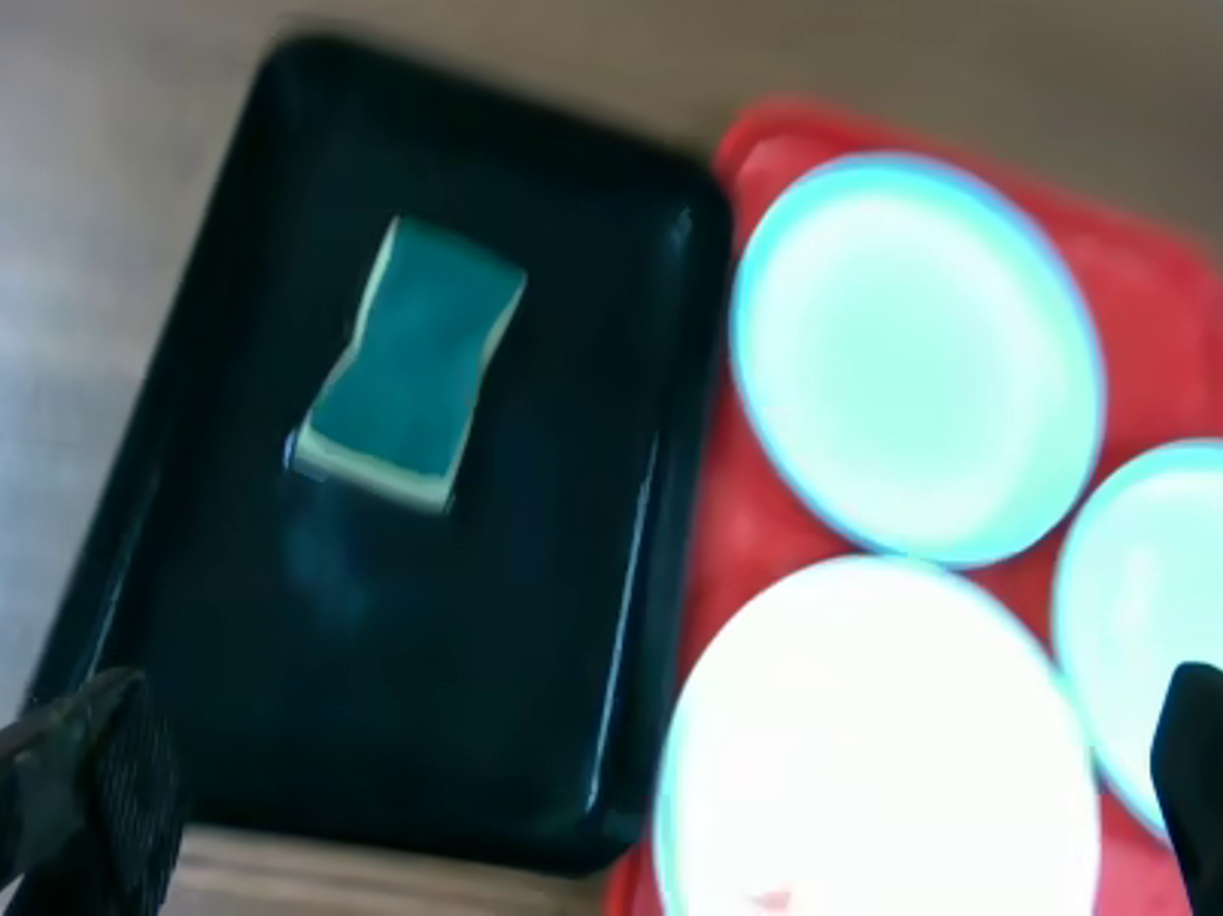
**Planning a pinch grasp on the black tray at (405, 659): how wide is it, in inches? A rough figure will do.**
8 in

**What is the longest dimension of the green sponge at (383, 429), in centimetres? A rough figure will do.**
10 cm

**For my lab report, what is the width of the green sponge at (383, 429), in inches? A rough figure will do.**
2 in

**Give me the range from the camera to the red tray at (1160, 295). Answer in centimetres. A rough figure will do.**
52 cm

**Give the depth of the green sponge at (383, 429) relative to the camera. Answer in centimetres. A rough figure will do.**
33 cm

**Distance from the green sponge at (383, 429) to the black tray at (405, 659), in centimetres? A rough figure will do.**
8 cm

